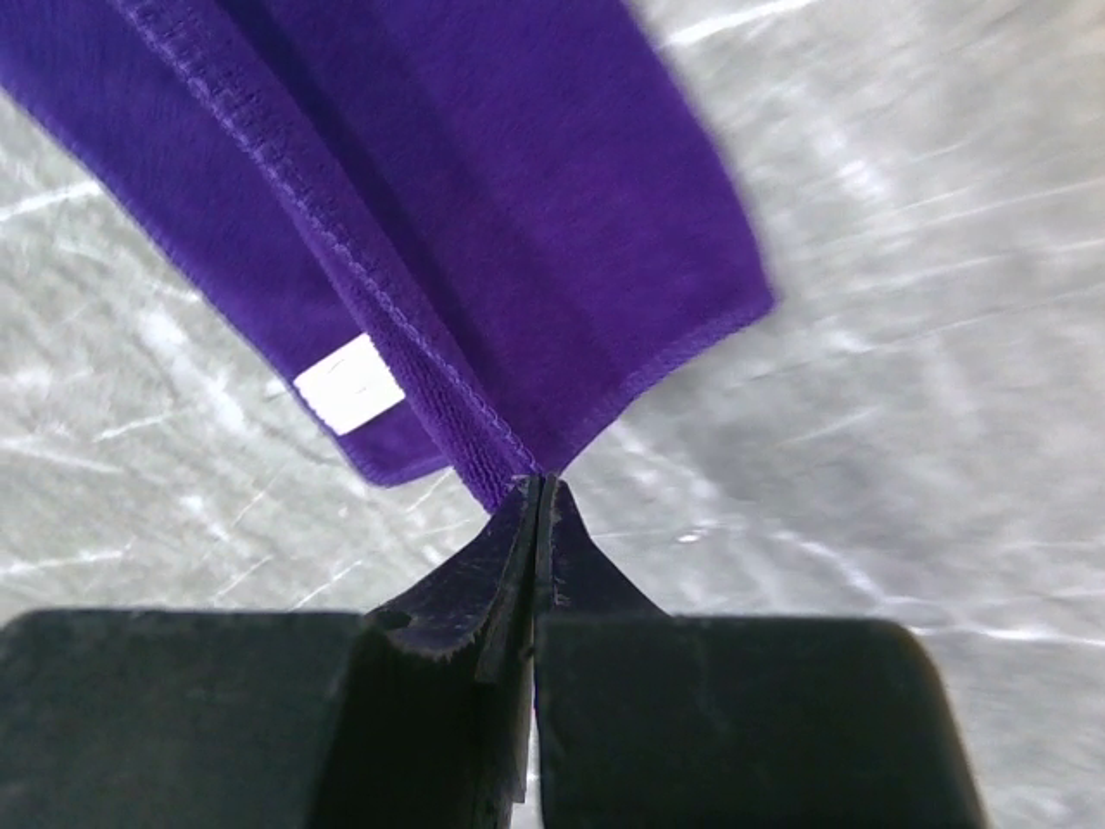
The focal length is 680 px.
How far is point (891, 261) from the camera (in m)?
0.195
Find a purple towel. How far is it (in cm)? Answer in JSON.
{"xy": [486, 189], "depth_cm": 19.1}
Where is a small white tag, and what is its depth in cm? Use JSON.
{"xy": [347, 387], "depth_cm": 22.3}
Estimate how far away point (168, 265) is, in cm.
21.1
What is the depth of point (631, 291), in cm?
20.0
